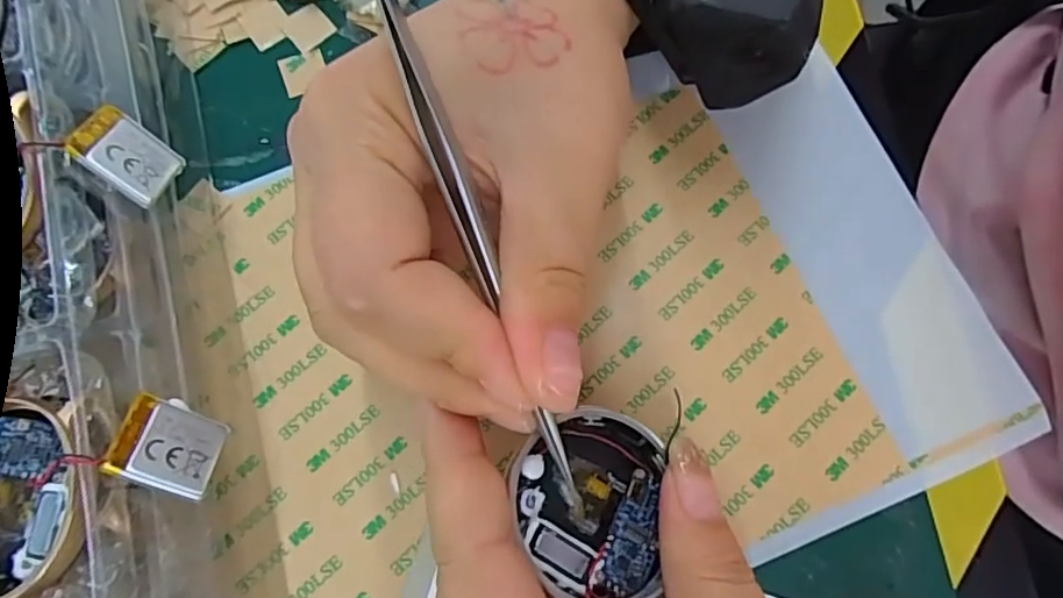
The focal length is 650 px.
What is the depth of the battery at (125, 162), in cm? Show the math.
Edges: (80, 123), (166, 188)
Real size ≈ 2.8 cm
Size in the image = √((166 − 80)² + (188 − 123)²) = 108 px
Distance from the camera = focal length × real size ÷ size in the image = 650 × 2.8 ÷ 108 = 16.9 cm
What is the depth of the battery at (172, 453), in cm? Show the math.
Edges: (119, 428), (215, 468)
Real size ≈ 2.4 cm
Size in the image = √((215 − 119)² + (468 − 428)²) = 104 px
Distance from the camera = focal length × real size ÷ size in the image = 650 × 2.4 ÷ 104 = 15.0 cm
